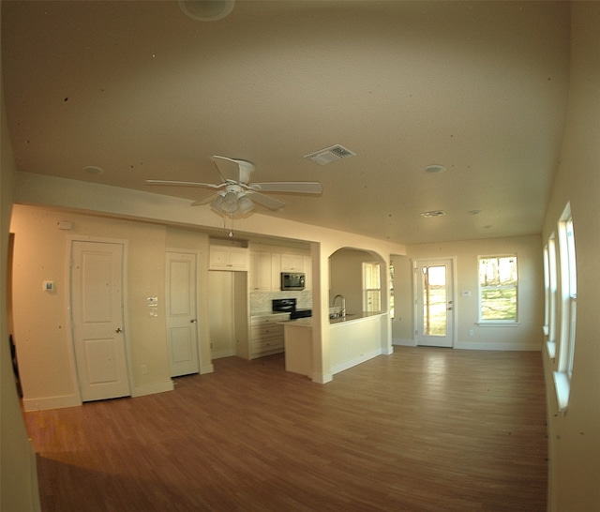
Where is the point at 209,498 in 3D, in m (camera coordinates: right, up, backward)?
(-0.66, -1.77, -2.25)

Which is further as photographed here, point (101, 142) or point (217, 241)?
point (217, 241)

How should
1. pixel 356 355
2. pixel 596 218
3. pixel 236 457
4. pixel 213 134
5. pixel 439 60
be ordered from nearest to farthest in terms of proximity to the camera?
1. pixel 596 218
2. pixel 439 60
3. pixel 213 134
4. pixel 236 457
5. pixel 356 355

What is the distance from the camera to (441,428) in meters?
3.31

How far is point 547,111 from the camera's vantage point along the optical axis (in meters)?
1.76

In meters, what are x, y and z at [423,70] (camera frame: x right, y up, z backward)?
(0.56, 0.85, -1.41)

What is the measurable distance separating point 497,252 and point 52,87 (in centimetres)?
816

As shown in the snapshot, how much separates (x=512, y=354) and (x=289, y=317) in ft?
15.9

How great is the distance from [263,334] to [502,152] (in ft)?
18.8

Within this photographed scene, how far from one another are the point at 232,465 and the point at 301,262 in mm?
5638

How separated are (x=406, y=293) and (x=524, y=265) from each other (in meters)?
2.66

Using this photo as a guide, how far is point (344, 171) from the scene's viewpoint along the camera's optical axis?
106 inches

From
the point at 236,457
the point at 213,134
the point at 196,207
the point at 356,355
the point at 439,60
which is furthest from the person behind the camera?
the point at 356,355

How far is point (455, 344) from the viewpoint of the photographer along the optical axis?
7457 mm

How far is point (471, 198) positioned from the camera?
3.66 m

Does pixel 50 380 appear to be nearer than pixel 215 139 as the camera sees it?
No

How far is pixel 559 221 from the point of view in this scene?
2.63m

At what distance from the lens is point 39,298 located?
3770mm

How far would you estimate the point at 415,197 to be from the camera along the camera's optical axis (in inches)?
140

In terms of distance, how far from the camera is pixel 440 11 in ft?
3.68

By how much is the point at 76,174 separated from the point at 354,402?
13.4 feet

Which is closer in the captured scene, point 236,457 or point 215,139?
point 215,139

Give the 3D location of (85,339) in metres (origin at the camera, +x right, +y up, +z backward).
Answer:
(-2.80, -1.10, -4.03)
